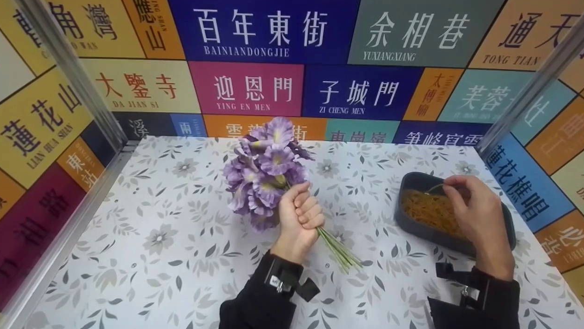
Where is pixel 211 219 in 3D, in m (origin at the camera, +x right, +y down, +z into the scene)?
(-0.201, 0.137, 0.607)

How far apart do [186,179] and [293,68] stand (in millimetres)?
425

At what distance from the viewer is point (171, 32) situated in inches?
22.94

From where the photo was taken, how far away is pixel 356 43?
59.8 cm

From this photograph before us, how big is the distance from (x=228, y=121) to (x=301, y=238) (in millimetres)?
500

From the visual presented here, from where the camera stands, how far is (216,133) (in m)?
0.81

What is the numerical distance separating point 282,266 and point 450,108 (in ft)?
2.19

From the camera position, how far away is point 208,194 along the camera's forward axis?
65.8 centimetres

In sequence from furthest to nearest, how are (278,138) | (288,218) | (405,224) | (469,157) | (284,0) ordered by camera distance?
1. (469,157)
2. (405,224)
3. (284,0)
4. (278,138)
5. (288,218)

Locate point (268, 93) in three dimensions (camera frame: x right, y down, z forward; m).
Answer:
(-0.066, -0.201, 0.704)

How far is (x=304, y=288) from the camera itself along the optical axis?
0.37 meters

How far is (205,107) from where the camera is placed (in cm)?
73.8

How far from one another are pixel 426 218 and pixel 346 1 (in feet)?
1.74

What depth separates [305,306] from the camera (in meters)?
0.48

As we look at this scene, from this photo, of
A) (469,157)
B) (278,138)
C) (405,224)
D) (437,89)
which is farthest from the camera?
(469,157)

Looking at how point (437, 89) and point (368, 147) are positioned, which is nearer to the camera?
point (437, 89)

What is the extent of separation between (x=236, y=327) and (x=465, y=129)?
0.84 metres

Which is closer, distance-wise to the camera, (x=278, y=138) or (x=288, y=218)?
(x=288, y=218)

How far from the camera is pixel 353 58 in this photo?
62.8 centimetres

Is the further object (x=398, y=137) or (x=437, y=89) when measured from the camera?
(x=398, y=137)

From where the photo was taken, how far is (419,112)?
0.74 metres

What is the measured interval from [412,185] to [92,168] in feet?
3.02

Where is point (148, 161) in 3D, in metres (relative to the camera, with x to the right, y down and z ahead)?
(-0.436, -0.009, 0.732)
